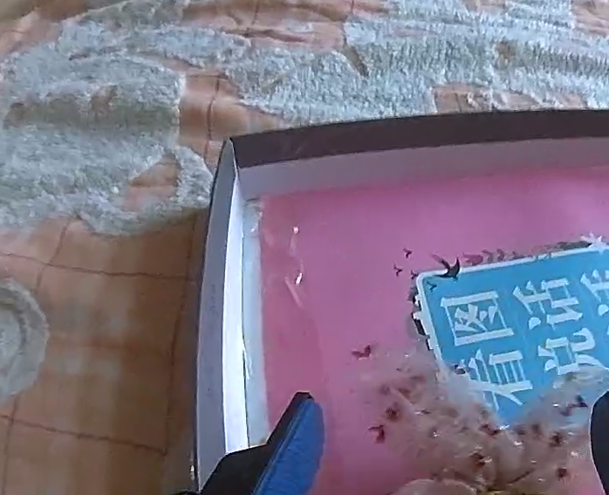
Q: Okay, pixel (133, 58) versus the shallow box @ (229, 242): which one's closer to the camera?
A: the shallow box @ (229, 242)
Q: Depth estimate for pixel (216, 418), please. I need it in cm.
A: 16.8 centimetres
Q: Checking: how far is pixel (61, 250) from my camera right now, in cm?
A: 26.1 centimetres
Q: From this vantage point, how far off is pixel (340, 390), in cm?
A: 19.9 centimetres
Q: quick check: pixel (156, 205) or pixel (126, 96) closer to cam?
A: pixel (156, 205)
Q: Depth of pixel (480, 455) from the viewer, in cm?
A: 14.5 centimetres
